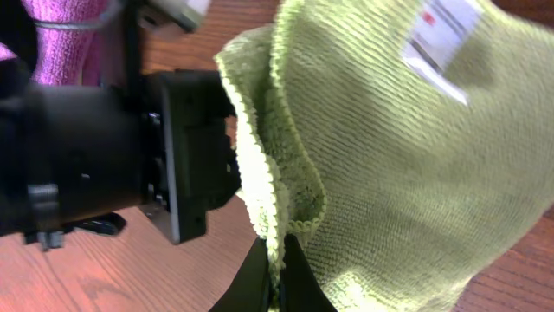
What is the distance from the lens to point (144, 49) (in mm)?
302

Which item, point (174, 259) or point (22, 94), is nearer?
point (22, 94)

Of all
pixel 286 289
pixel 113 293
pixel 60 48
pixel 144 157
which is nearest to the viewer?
pixel 286 289

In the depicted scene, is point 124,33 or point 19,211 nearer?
point 19,211

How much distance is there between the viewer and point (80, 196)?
101 millimetres

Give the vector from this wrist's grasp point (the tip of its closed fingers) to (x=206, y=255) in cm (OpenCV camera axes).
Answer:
(-5.9, 5.3, 15.0)

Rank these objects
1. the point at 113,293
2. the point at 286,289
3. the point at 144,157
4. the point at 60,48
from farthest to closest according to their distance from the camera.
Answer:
the point at 113,293
the point at 60,48
the point at 144,157
the point at 286,289

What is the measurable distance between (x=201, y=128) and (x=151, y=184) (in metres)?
0.035

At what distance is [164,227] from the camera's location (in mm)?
112

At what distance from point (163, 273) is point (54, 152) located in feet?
0.718

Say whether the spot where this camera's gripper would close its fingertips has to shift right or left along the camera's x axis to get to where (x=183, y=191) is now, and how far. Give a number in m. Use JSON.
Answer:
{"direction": "left", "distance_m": 0.033}

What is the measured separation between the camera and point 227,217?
23.5 centimetres

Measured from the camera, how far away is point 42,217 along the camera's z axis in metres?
0.097

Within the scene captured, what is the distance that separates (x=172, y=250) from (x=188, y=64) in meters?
0.178

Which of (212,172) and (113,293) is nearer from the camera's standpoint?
(212,172)

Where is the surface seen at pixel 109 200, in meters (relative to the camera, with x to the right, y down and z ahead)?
(-0.064, 0.018, 0.109)

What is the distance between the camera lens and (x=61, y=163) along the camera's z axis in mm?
95

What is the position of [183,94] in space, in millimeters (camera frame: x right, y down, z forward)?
(-32, -21, 98)

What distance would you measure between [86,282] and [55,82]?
25.3 cm

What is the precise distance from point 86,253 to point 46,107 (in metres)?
0.339

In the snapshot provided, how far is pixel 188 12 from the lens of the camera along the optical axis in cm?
12.0

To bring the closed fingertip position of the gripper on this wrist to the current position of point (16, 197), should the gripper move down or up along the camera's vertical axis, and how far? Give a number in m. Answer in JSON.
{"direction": "up", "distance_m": 0.021}

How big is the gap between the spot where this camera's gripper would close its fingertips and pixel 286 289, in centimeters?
3.5

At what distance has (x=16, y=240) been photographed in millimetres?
489

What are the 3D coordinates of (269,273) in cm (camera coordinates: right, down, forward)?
(-0.1, 3.1, 7.3)

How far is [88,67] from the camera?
277mm
